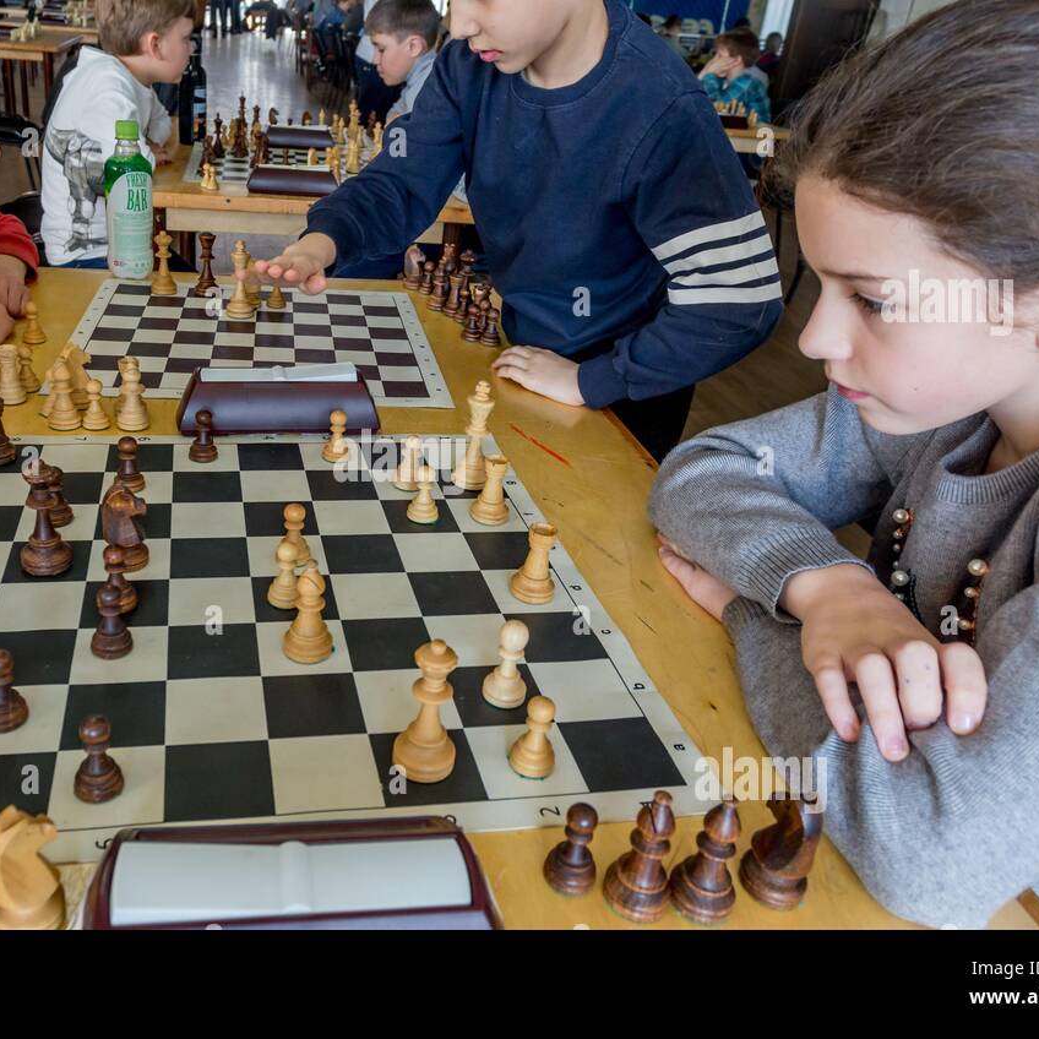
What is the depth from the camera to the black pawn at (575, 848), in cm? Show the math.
Edges: (576, 802), (572, 896)
Actual size across the line of sight: about 6.4 cm
Size in pixels = sqrt((576 - 572)^2 + (896 - 802)^2) = 94 px
Focal length: about 970 px
Depth = focal length * actual size / size in pixels = 970 * 6.4 / 94 = 66.0 cm
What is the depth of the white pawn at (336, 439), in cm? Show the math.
Edges: (341, 410), (333, 463)
Actual size across the line of sight: about 6.8 cm
Size in pixels = sqrt((341 - 333)^2 + (463 - 410)^2) = 54 px
Depth = focal length * actual size / size in pixels = 970 * 6.8 / 54 = 122.1 cm
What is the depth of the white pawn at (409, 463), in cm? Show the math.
Edges: (412, 435), (404, 490)
Actual size across the line of sight: about 6.8 cm
Size in pixels = sqrt((412 - 404)^2 + (490 - 435)^2) = 56 px
Depth = focal length * actual size / size in pixels = 970 * 6.8 / 56 = 117.8 cm
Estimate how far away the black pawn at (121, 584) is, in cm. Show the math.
Edges: (107, 546), (131, 615)
Actual size across the line of sight: about 6.6 cm
Size in pixels = sqrt((131 - 107)^2 + (615 - 546)^2) = 73 px
Depth = focal length * actual size / size in pixels = 970 * 6.6 / 73 = 87.7 cm
